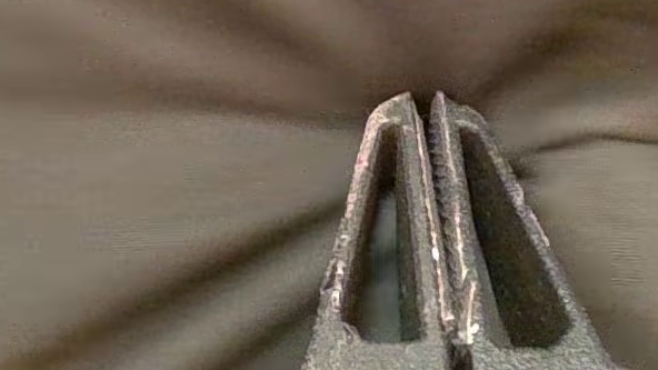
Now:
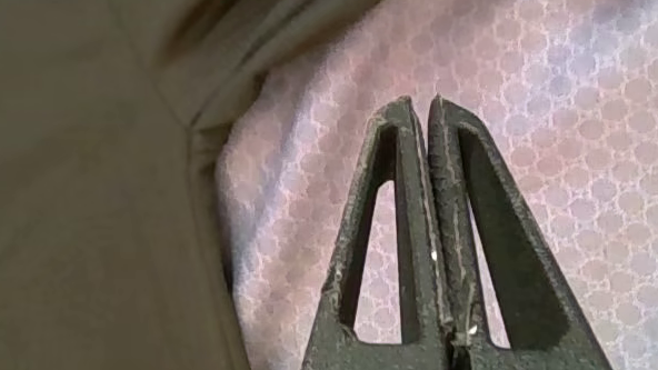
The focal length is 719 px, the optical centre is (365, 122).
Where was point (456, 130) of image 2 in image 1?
on the gripper
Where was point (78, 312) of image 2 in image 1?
out of view
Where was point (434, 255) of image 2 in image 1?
on the gripper
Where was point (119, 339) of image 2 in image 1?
out of view
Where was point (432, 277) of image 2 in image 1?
on the gripper
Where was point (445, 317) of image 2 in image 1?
on the gripper
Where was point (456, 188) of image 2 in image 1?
on the gripper
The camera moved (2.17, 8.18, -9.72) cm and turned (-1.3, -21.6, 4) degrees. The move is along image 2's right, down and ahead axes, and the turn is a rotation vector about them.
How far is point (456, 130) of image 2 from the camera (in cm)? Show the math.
Match in image 1: it moves with the camera, so can't triangulate
Depth: about 11.8 cm
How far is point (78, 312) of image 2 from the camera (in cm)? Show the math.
Match in image 1: out of view, so can't triangulate
Depth: about 25.4 cm
